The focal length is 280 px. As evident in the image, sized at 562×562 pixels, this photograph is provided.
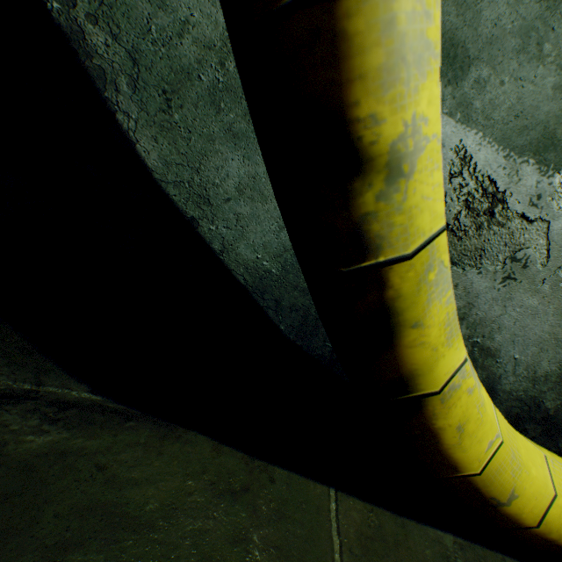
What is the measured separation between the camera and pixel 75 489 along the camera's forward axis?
2.70ft

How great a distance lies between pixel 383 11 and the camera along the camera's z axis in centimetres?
44

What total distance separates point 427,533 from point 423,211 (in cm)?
142

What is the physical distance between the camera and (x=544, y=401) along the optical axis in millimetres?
1638

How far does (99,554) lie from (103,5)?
1.72m

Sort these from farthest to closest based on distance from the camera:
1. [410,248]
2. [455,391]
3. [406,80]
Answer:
1. [455,391]
2. [410,248]
3. [406,80]

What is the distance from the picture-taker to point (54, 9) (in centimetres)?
94

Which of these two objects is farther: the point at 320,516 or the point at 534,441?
the point at 534,441

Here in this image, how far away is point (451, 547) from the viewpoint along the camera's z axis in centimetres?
121

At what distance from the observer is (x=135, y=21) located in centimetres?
103

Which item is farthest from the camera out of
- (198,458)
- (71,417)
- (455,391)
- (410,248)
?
(198,458)

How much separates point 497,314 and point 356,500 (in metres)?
1.27

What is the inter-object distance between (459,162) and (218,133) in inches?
51.9

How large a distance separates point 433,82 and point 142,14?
1.12 m

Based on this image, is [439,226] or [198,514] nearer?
[439,226]

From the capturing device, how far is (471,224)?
1.62 metres

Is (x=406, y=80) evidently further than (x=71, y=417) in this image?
No

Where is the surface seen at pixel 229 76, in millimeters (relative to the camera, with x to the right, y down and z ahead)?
(-218, -867, 1193)

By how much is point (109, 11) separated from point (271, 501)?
1882 millimetres

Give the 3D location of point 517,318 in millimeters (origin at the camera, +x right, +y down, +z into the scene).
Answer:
(1384, 218, 1644)

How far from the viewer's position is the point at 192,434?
1108 mm

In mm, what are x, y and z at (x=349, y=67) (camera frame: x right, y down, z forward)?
(116, -364, 479)

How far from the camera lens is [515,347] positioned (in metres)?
1.65
